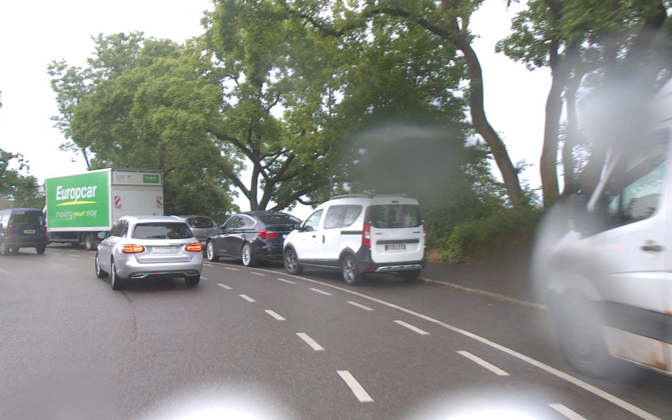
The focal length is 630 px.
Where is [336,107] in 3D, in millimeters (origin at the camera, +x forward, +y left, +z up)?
(24292, -10, 3802)

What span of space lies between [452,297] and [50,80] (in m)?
42.6

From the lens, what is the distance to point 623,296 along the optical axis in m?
5.20

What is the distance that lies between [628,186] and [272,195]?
25.6m

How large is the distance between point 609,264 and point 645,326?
0.65 m

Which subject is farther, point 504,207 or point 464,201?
point 464,201

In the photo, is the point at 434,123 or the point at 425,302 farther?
the point at 434,123

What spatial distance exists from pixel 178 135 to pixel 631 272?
19457 millimetres

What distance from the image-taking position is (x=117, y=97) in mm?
28070

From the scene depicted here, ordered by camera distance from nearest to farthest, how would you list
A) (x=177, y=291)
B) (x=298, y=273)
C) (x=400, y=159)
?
(x=177, y=291) < (x=298, y=273) < (x=400, y=159)

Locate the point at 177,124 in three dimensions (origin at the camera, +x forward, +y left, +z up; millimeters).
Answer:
(23111, 5837, 3003)

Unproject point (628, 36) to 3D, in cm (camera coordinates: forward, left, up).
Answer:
(821, -386, 218)

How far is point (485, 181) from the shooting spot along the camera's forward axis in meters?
18.7

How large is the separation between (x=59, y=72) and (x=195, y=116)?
27755mm

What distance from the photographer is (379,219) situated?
12.8m

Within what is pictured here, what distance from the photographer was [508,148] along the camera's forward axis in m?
15.6

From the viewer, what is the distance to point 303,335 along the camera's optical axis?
8044 millimetres

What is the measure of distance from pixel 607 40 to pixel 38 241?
76.7 ft

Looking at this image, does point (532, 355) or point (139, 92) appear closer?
point (532, 355)

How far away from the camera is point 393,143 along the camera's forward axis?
21118 millimetres

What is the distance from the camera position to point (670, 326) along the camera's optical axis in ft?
15.1

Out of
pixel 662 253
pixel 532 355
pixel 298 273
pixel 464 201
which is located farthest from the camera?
pixel 464 201

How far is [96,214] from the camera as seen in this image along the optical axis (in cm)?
2746
